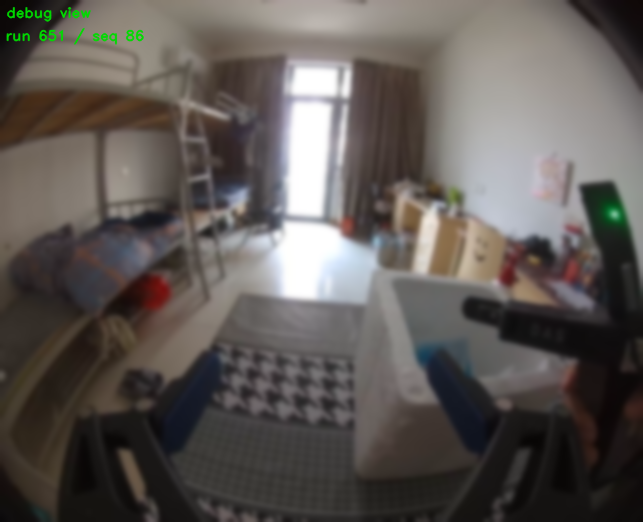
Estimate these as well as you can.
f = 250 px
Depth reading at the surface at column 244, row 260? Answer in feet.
8.0 ft

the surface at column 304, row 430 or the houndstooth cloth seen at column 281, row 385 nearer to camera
the surface at column 304, row 430

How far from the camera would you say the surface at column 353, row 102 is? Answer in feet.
9.6 ft

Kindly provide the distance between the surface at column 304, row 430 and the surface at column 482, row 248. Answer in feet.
4.0 ft

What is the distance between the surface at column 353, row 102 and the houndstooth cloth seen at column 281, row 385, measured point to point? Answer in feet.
12.5 ft

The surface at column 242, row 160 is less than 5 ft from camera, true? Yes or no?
no

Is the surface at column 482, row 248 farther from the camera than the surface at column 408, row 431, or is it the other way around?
the surface at column 482, row 248

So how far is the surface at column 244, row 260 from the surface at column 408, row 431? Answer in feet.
8.1 ft

